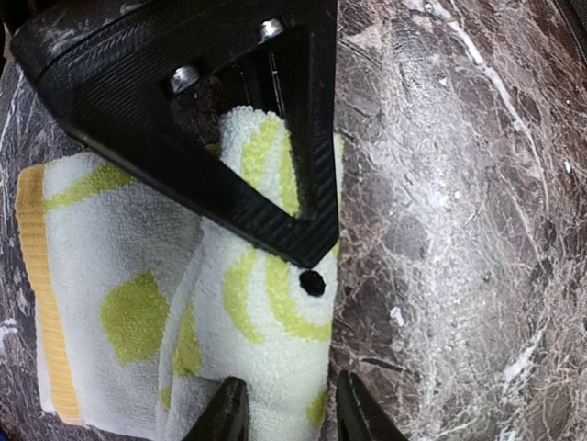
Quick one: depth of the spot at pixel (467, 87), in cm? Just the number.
10.9

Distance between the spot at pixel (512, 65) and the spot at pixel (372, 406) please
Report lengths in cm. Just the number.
14.9

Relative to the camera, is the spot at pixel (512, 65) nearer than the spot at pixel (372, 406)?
No.

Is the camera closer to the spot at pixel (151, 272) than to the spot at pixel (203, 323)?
No.

